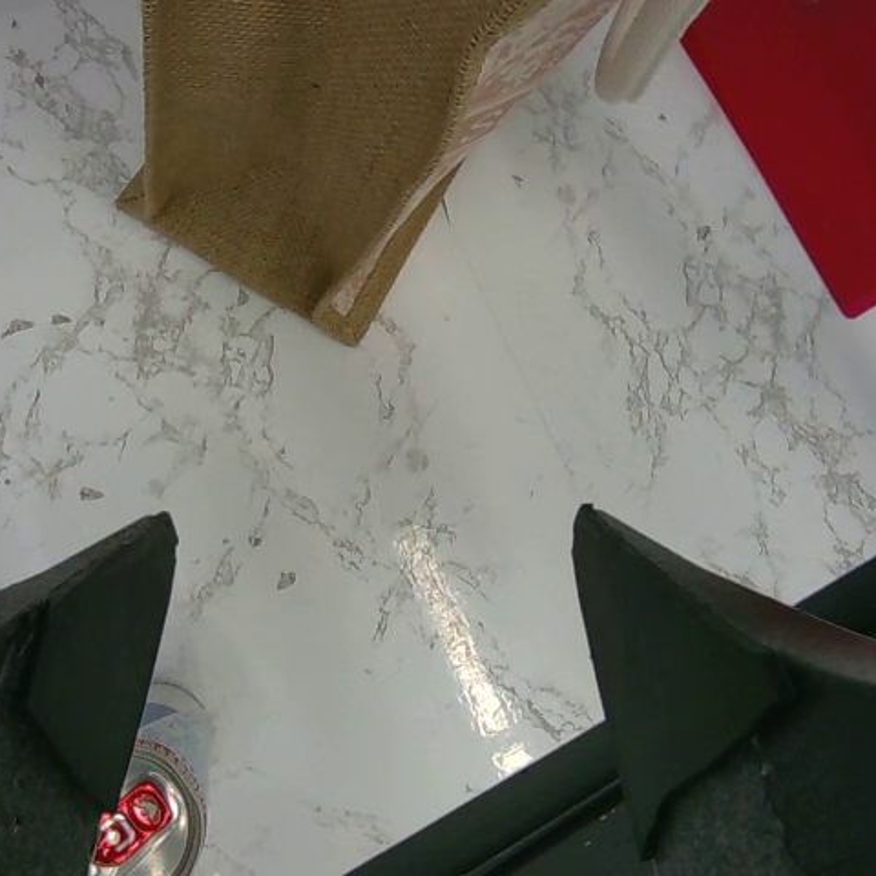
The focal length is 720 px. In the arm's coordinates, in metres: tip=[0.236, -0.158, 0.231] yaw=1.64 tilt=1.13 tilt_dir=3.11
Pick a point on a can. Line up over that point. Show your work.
Can: pixel (156, 831)
Spot straight below the gripper: (286, 580)
Gap right in the picture ≈ -0.047 m
Gap up in the picture ≈ -0.079 m
Picture right, in the arm's axes = (cos(yaw), sin(yaw)) = (cos(1.64), sin(1.64)) = (-0.069, 0.998)
Picture up, in the arm's axes = (-sin(yaw), cos(yaw)) = (-0.998, -0.069)
Move = gap right × picture right + gap up × picture up = -0.047 × (-0.069, 0.998) + (-0.079) × (-0.998, -0.069) = (0.082, -0.041) m
Goal = tip + move = (0.236, -0.158) + (0.082, -0.041) = (0.318, -0.199) m
Length of the move = √(0.082² + (-0.041)²) = 0.092 m
Lined up before the move (within 0.02 m)? 0.092 ≥ 0.02, so no
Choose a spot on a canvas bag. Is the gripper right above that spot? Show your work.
Canvas bag: pixel (314, 126)
Spot straight below the gripper: (286, 580)
Gap right in the picture ≈ -0.002 m
Gap up in the picture ≈ 0.176 m
Picture right, in the arm's axes = (cos(yaw), sin(yaw)) = (cos(1.64), sin(1.64)) = (-0.069, 0.998)
Picture up, in the arm's axes = (-sin(yaw), cos(yaw)) = (-0.998, -0.069)
Move = gap right × picture right + gap up × picture up = -0.002 × (-0.069, 0.998) + 0.176 × (-0.998, -0.069) = (-0.176, -0.014) m
Goal = tip + move = (0.236, -0.158) + (-0.176, -0.014) = (0.060, -0.172) m
Length of the move = √((-0.176)² + (-0.014)²) = 0.177 m
Lined up (within 0.02 m)? 0.177 ≥ 0.02, so no
